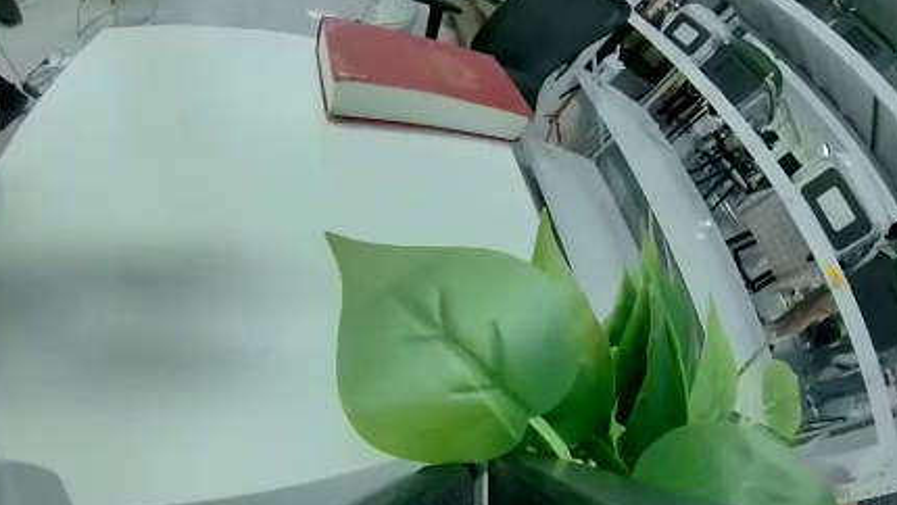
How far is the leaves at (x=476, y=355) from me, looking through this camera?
9.2 centimeters

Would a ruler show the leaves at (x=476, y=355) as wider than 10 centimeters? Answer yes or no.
No

